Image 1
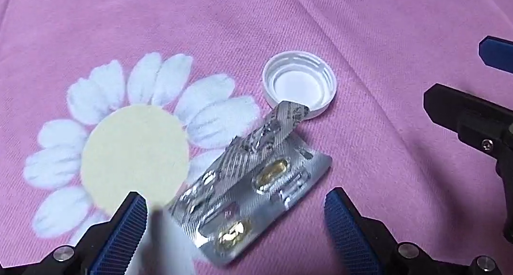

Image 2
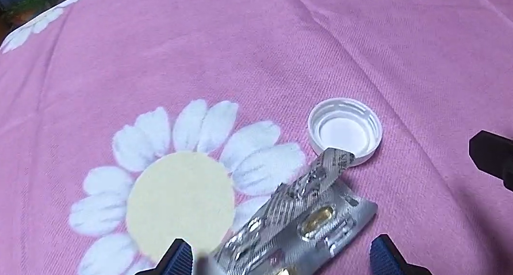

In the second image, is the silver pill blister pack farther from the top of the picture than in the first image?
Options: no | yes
yes
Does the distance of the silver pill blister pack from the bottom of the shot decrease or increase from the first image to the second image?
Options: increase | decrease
decrease
